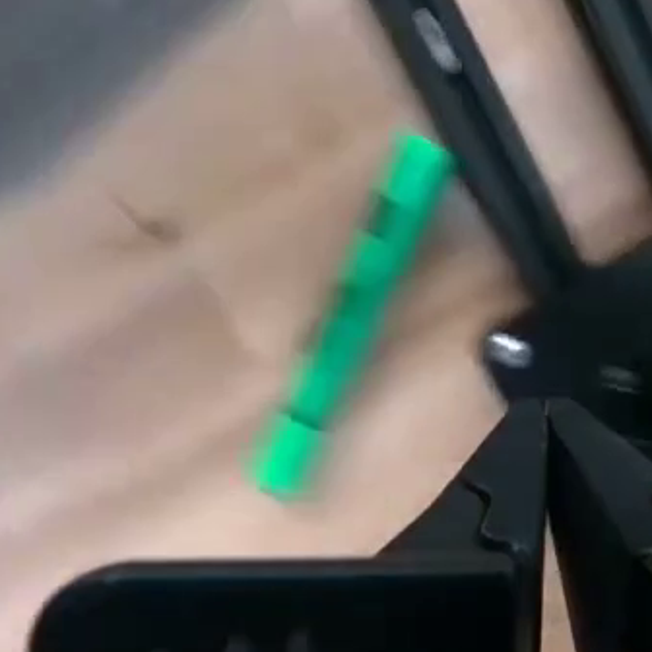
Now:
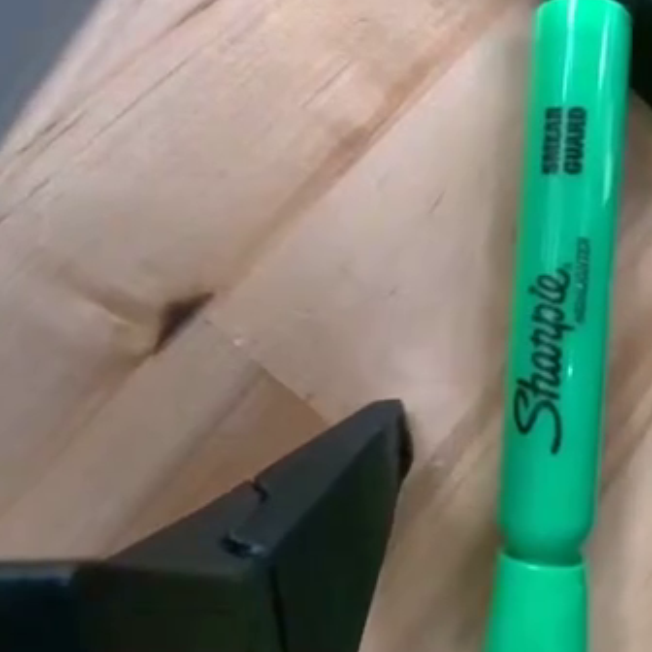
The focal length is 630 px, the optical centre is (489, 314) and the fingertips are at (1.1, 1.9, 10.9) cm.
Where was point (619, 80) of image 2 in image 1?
[418, 193]
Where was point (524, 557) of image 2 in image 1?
[293, 417]
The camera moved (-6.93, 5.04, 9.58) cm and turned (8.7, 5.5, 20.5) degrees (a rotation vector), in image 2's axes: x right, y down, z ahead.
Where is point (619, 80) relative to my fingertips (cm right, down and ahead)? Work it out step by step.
Same point in image 1: (418, 193)
Lens distortion: small
With the camera's turn undone = (418, 193) rotated by (-8.7, -5.5, -20.5) degrees = (337, 330)
Disparity in x = 337 - 619 = -282 px
Pixels from centre = 337 - 489 = -152 px
Depth = (focal length × move right - pixels from centre × move ahead) / disparity = (630 × (-6.93) - (-152) × 9.58) / (-282) = (-4365.9 - (-1456.16)) / (-282) = -2909.74 / (-282) = 10.3 cm
Right of the camera = (x - centre x) × depth / focal length = (619 - 489) × 10.3 / 630 = 2.1 cm
Down from the camera = (y - centre y) × depth / focal length = (80 - 314) × 10.3 / 630 = -3.8 cm
From the fingertips = (right, down, depth) - fingertips = (2.1, -3.8, 10.3) - (1.1, 1.9, 10.9) = (1.0, -5.7, -0.6) cm
Would closing now pinch that exact spot? no
